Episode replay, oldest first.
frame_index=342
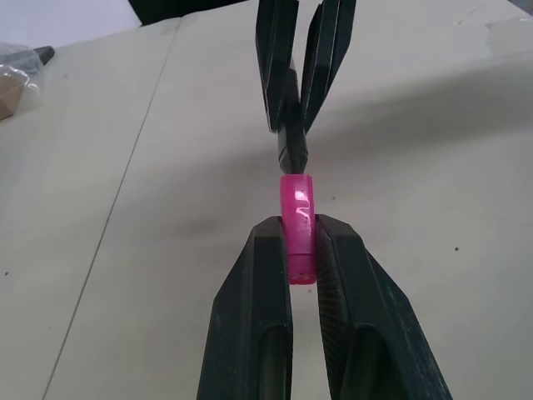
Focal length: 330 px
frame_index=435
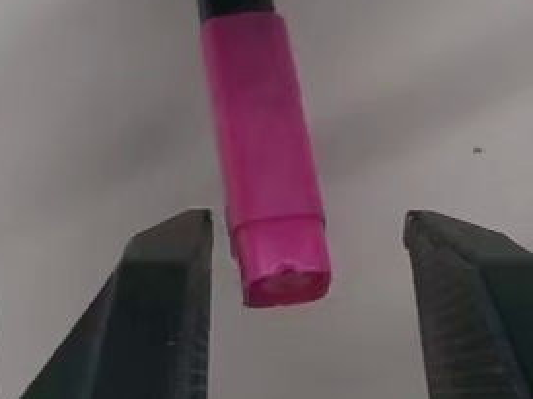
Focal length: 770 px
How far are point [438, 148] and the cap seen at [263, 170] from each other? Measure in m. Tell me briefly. 0.080 m
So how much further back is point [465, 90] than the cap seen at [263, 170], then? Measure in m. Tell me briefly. About 0.073 m.
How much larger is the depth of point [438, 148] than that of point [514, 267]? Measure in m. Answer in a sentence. Point [438, 148] sits 0.092 m further back.
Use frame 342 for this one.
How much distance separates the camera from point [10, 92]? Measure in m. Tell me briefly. 0.420 m, roughly.
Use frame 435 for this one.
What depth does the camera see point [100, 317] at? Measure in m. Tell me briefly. 0.075 m, roughly.
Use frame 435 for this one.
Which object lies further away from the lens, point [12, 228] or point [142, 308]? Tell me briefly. Farther: point [12, 228]
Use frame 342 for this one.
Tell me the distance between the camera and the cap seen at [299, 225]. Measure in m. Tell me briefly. Estimated at 0.094 m.
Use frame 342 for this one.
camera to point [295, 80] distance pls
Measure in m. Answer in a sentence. That's 0.123 m.
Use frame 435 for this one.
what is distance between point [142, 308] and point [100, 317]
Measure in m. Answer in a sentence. I'd say 0.004 m.
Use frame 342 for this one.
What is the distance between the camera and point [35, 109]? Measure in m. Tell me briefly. Depth: 0.420 m.
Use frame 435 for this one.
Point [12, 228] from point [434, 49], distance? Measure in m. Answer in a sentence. I'd say 0.140 m.
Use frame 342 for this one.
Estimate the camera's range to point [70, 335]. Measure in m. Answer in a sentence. I'd say 0.200 m.
